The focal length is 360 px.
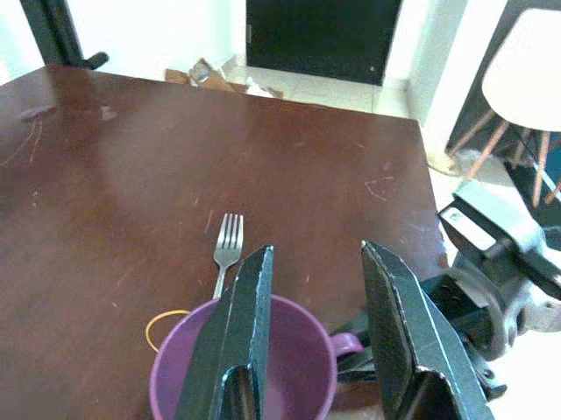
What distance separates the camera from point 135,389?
0.254 meters

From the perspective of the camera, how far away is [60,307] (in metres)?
0.306

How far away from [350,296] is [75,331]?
236 millimetres

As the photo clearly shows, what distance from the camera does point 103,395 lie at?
0.821 feet

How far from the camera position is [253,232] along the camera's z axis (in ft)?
1.278

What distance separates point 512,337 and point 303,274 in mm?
180

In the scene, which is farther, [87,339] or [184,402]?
[87,339]

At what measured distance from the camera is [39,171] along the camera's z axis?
44.6cm

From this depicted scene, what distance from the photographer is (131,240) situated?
370 mm

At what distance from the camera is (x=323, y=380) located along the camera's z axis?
213 mm

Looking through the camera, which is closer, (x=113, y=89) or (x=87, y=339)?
(x=87, y=339)

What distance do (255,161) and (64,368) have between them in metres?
0.313

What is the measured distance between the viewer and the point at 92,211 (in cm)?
39.9

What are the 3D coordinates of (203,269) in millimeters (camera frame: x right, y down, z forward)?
(-75, 60, 344)

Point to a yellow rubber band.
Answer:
(162,325)

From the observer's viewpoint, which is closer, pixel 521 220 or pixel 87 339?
pixel 521 220

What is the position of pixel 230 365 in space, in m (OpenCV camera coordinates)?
(-0.010, 0.029, 0.066)

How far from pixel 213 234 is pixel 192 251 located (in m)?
0.030
